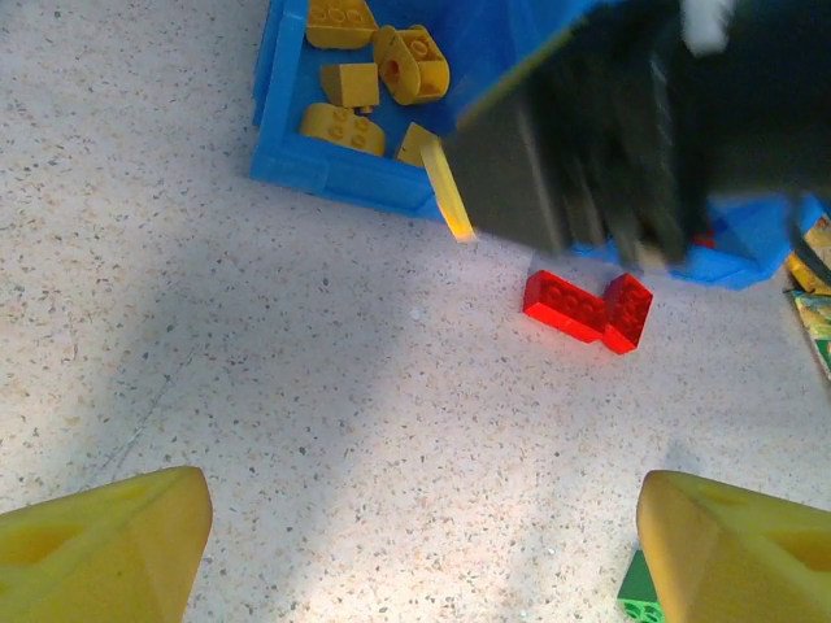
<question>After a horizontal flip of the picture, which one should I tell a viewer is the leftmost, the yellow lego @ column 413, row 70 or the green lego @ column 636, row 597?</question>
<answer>The green lego.</answer>
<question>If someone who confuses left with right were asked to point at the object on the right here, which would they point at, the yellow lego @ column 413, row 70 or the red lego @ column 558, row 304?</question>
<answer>The yellow lego.</answer>
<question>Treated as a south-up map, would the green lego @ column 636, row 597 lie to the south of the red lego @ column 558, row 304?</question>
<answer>No.</answer>
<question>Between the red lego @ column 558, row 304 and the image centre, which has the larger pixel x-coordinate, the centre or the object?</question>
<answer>The object.</answer>
